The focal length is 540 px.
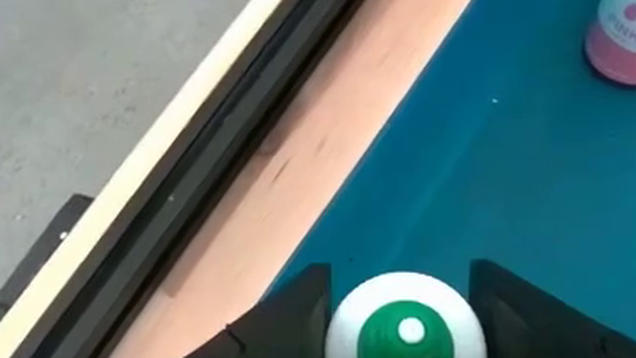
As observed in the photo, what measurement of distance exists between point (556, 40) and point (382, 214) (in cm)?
10.9

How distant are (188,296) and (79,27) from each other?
4.329 ft

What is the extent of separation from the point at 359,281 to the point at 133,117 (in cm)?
114.0

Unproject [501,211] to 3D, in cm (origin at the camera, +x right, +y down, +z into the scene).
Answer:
(6.5, 1.2, 18.9)

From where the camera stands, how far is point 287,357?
0.069 m

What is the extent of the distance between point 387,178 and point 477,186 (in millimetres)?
58

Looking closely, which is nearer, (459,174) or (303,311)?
(303,311)

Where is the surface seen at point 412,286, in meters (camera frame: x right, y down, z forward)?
(0.016, 0.018, 0.090)

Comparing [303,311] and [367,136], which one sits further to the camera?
[367,136]

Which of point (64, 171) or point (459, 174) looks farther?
point (64, 171)

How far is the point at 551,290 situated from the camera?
0.579ft

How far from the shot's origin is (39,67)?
1325 mm

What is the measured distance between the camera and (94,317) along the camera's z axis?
189mm

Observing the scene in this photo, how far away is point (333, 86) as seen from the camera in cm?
22.1

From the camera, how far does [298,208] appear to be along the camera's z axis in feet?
0.672

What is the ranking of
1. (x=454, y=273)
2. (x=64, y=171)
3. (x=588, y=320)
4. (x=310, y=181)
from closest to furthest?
(x=588, y=320) < (x=454, y=273) < (x=310, y=181) < (x=64, y=171)

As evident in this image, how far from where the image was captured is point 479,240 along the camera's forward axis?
0.613 ft

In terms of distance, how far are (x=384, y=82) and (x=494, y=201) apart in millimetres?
65

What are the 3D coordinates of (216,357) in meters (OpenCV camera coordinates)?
(-0.012, 0.022, 0.068)

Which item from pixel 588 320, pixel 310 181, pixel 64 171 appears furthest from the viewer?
pixel 64 171

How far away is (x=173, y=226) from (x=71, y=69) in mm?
1250

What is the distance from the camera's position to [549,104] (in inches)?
7.85

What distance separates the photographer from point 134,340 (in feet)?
0.649
